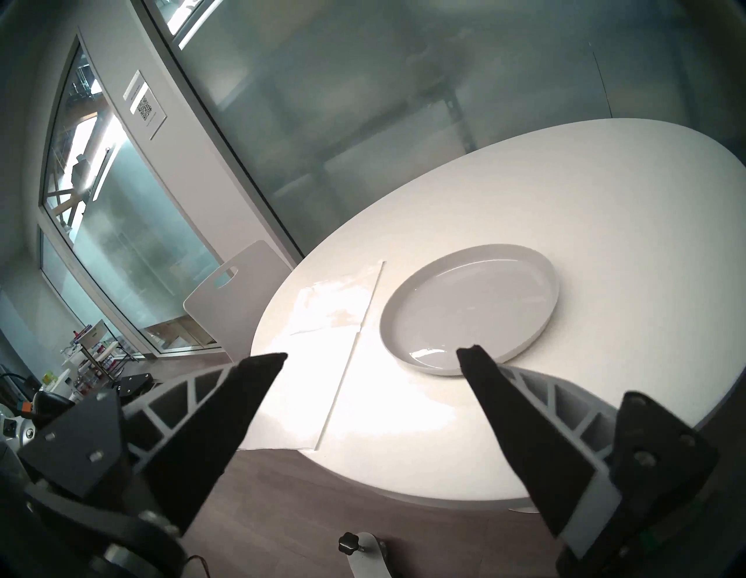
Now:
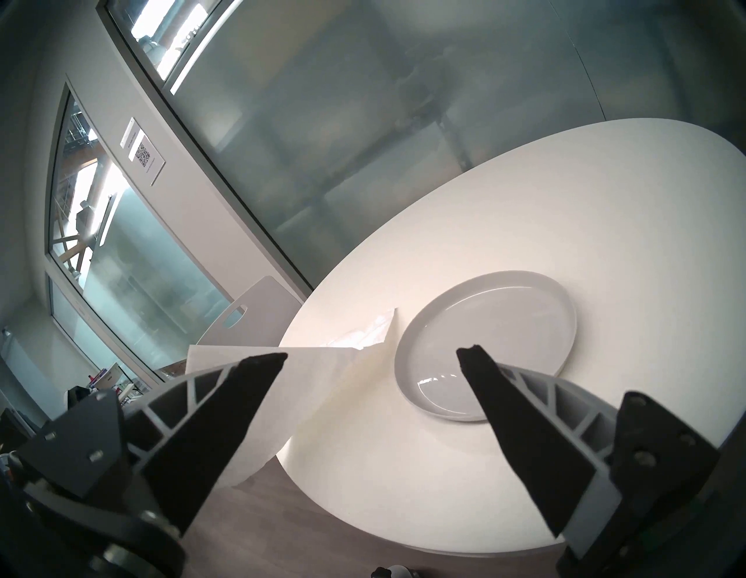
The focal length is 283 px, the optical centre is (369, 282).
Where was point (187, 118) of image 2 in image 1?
[193, 74]
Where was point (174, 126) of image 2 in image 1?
[179, 81]
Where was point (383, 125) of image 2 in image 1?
[391, 98]
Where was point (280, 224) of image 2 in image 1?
[277, 189]
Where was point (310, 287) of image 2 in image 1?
[301, 254]
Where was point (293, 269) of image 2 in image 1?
[285, 235]
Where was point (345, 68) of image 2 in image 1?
[358, 37]
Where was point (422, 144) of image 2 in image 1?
[429, 122]
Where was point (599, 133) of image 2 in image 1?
[603, 129]
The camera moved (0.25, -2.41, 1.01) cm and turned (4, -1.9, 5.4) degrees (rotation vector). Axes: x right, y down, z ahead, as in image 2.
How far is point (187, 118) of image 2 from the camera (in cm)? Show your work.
Same point in image 1: (193, 74)
Lens distortion: too large to triangulate
Depth by eye ~ 110.0 cm
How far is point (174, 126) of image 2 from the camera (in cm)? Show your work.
Same point in image 1: (179, 81)
Lens distortion: too large to triangulate
Depth by eye ~ 108.4 cm
